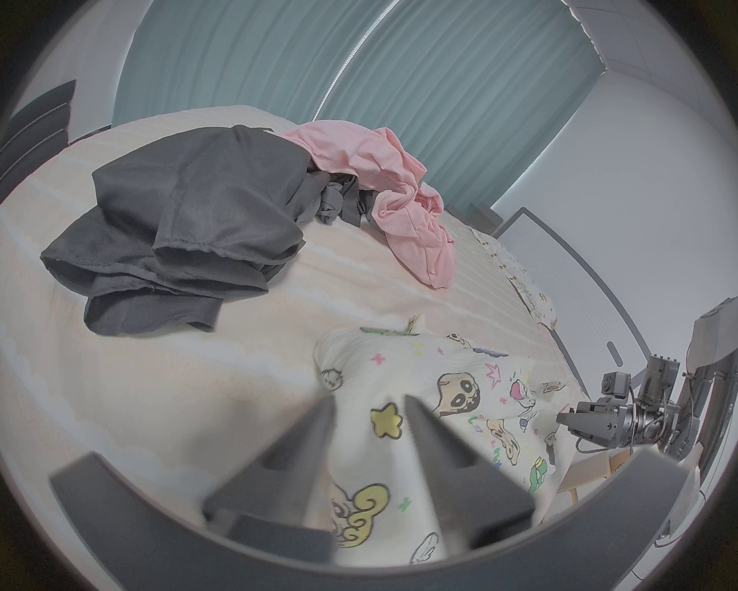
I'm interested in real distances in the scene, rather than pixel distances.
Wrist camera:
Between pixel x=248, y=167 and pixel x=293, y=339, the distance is 5.2 inches.
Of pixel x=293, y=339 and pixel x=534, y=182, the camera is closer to pixel x=293, y=339.
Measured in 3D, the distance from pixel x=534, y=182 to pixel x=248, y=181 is 81.8 inches.
